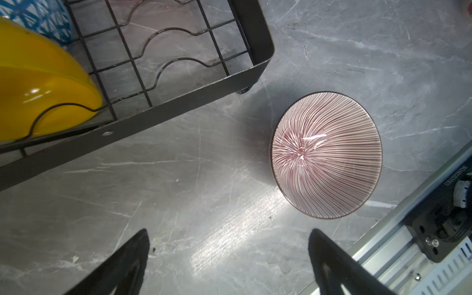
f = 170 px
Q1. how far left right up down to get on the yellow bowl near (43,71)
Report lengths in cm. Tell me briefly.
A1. Go 11.7 centimetres to the left and 8.0 centimetres up.

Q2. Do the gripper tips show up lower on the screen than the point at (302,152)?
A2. Yes.

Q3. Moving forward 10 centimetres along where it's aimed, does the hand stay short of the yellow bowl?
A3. no

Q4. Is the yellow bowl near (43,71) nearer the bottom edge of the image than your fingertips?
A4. No.

